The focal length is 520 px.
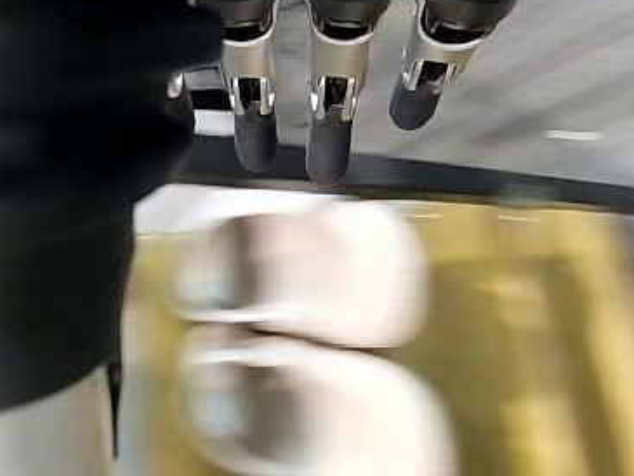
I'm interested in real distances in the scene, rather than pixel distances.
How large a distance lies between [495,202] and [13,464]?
0.40m

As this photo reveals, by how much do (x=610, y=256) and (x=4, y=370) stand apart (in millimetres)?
602

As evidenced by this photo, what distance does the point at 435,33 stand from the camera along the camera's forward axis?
0.406 feet

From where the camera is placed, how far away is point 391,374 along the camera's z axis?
31.0 cm

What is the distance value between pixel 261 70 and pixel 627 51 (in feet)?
2.07

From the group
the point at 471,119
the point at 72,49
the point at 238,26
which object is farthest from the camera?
the point at 471,119

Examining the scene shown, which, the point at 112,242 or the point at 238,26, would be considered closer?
the point at 112,242

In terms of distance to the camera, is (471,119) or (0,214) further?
(471,119)

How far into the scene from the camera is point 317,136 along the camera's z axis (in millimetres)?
173

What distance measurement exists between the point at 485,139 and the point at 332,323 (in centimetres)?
54.0

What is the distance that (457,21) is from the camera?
0.11 m

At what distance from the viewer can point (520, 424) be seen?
0.44 meters

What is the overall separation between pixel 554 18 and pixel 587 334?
1.303 feet

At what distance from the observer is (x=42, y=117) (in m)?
0.04

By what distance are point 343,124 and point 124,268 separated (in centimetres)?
11.8

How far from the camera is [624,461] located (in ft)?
1.79

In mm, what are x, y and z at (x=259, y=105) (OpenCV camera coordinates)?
(-16, -38, 146)

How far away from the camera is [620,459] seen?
1.799ft

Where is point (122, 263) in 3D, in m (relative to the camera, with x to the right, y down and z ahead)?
(-0.023, 0.003, 0.061)

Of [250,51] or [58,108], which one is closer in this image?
[58,108]

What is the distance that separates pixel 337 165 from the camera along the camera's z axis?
0.610 ft

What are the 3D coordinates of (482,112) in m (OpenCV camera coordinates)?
(0.241, -0.185, 0.763)

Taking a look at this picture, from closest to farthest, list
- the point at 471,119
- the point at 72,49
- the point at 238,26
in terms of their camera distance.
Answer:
the point at 72,49, the point at 238,26, the point at 471,119
